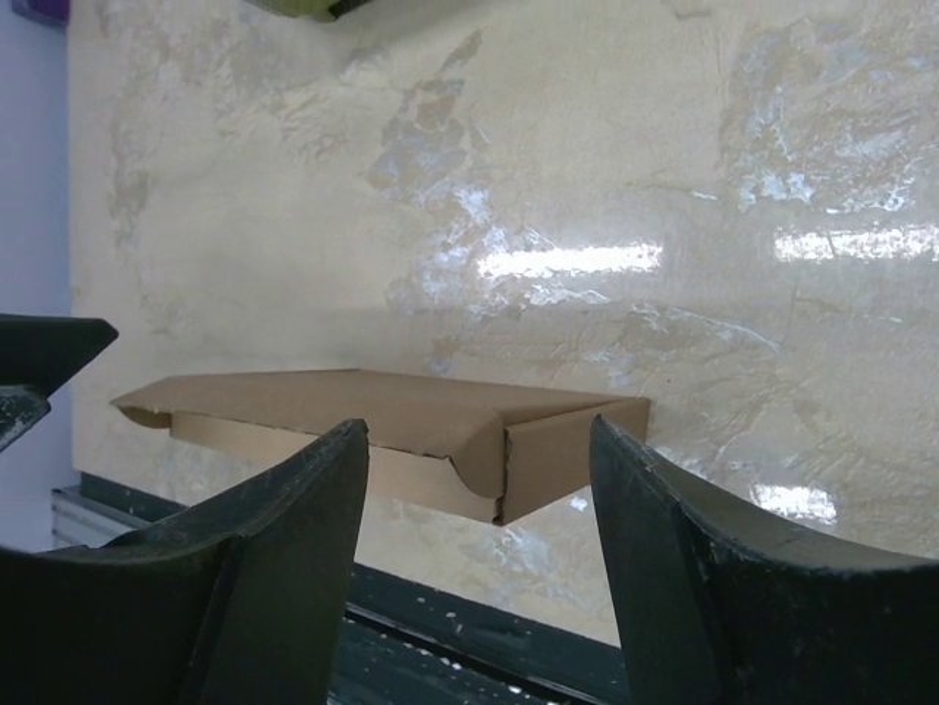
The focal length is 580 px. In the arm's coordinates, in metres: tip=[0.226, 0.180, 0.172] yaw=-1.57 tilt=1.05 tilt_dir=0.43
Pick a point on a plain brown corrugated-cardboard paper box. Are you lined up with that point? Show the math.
Plain brown corrugated-cardboard paper box: at (480, 451)
Going straight down, the gripper lands at: (672, 407)
Error right in the image ≈ -0.010 m
Error up in the image ≈ -0.007 m
Image right, in the arm's axes = (cos(yaw), sin(yaw)) = (cos(-1.57), sin(-1.57)) = (0.001, -1.000)
Image up, in the arm's axes = (-sin(yaw), cos(yaw)) = (1.000, 0.001)
Move = error right · image right + error up · image up = -0.010 · (0.001, -1.000) + (-0.007) · (1.000, 0.001) = (-0.007, 0.010) m
Target = tip + move = (0.226, 0.180) + (-0.007, 0.010) = (0.219, 0.190) m
Distance to move = √((-0.007)² + 0.010²) = 0.012 m
Lined up (within 0.02 m)? 0.012 < 0.02, so yes
